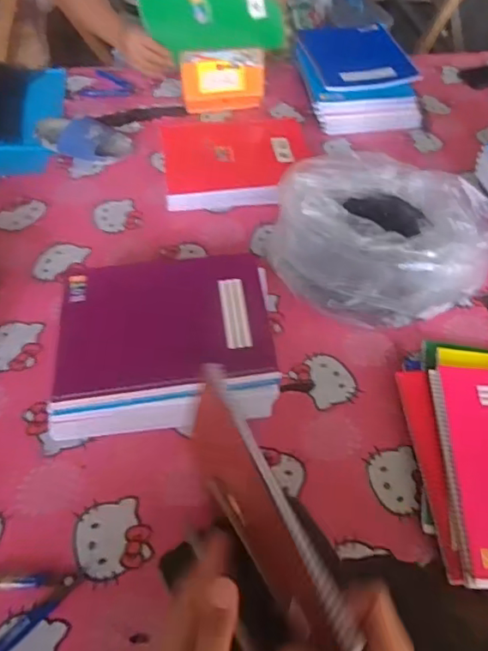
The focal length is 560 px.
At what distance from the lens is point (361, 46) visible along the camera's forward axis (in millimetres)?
1188

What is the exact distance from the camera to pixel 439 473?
62.3 cm

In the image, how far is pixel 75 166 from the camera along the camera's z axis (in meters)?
1.048

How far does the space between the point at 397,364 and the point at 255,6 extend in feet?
2.505

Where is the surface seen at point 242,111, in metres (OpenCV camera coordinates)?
(0.001, -0.455, 1.180)

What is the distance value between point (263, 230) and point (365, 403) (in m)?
0.349

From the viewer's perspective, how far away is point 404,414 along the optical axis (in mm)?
690

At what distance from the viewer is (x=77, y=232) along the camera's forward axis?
37.43 inches

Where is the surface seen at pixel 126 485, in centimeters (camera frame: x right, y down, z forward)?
(-12.8, 17.8, 67.1)

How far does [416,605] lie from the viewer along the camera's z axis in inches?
22.54

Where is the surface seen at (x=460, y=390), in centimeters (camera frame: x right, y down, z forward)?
(27.0, 8.0, 67.3)

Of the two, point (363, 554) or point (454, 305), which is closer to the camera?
point (363, 554)

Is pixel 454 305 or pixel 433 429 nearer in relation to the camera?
pixel 433 429

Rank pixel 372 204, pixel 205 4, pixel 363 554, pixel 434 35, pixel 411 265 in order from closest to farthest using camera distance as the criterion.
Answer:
pixel 363 554 → pixel 411 265 → pixel 372 204 → pixel 205 4 → pixel 434 35

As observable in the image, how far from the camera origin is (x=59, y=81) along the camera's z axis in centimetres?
121.3

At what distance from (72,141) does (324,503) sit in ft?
2.583

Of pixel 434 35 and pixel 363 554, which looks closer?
pixel 363 554

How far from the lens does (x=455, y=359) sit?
0.700 metres

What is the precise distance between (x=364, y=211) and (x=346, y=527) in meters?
0.429

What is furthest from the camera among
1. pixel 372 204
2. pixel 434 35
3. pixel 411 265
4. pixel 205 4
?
pixel 434 35

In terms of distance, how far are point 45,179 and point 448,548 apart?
0.878 meters

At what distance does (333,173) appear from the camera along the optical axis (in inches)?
32.84
